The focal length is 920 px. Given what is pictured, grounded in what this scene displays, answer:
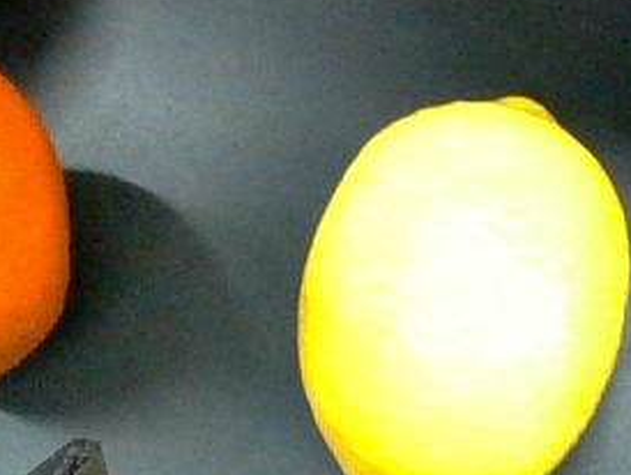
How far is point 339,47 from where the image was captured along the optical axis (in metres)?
0.256

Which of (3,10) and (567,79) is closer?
(567,79)

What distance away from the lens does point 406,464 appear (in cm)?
16.1

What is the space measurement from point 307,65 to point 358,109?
0.86 inches

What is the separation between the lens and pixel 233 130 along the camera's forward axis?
25.9 cm

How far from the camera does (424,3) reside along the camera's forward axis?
0.252 meters

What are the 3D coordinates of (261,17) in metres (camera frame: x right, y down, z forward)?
(-0.015, -0.063, 0.269)

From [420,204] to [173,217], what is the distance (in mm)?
106

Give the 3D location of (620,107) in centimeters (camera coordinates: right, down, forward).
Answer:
(7.5, -3.2, 22.2)

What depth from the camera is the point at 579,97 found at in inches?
8.91

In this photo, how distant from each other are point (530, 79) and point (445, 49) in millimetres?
25

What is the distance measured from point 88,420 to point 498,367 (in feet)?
0.418

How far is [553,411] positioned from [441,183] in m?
0.046

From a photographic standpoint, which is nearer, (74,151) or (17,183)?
(17,183)

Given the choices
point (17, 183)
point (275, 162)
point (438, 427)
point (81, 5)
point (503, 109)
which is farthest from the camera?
point (81, 5)

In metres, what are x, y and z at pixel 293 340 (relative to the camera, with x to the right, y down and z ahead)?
(-0.005, 0.026, 0.231)

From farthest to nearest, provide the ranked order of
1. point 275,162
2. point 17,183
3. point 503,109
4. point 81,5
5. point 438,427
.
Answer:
point 81,5, point 275,162, point 17,183, point 503,109, point 438,427

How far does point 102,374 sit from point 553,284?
0.134 meters

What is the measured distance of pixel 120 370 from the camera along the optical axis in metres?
0.245

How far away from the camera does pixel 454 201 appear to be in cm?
16.5

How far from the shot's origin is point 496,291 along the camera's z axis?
158 mm

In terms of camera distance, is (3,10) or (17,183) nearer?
(17,183)

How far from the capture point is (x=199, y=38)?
0.899 ft
